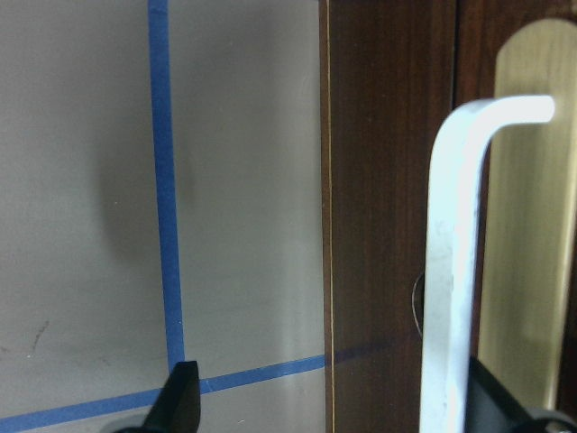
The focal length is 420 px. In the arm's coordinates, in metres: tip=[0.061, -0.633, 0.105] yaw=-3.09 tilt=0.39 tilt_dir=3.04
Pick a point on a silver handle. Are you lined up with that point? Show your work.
Silver handle: pixel (449, 271)
Where the gripper would land: (244, 282)
Gap right in the image ~ 0.019 m
Gap up in the image ~ 0.049 m
Image right, in the arm's axes = (cos(yaw), sin(yaw)) = (cos(-3.09), sin(-3.09)) = (-0.999, -0.052)
Image up, in the arm's axes = (-sin(yaw), cos(yaw)) = (0.052, -0.999)
Move = gap right * image right + gap up * image up = 0.019 * (-0.999, -0.052) + 0.049 * (0.052, -0.999) = (-0.016, -0.050) m
Target = tip + move = (0.061, -0.633) + (-0.016, -0.050) = (0.045, -0.683) m
Length of the move = sqrt((-0.016)**2 + (-0.050)**2) = 0.052 m
Lined up (within 0.02 m)? 0.052 >= 0.02, so no
